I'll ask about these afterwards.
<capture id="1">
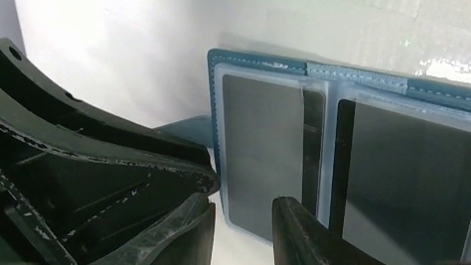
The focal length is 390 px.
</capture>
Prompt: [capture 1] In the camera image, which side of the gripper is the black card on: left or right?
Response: right

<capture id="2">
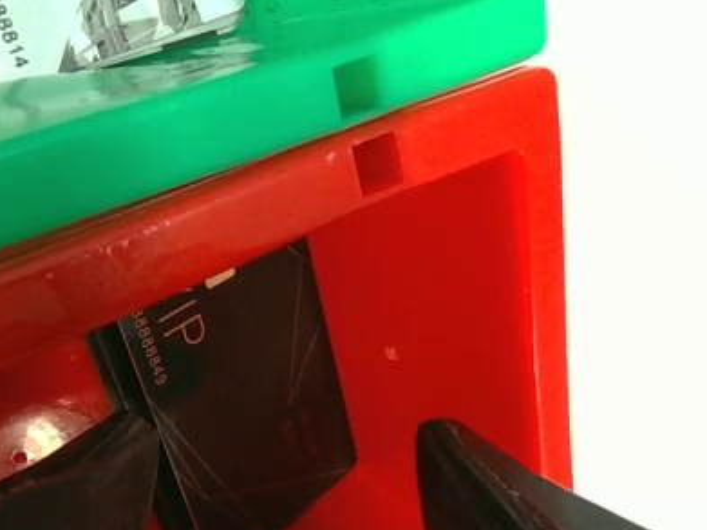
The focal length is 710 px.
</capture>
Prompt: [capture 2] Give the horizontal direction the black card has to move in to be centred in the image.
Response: right

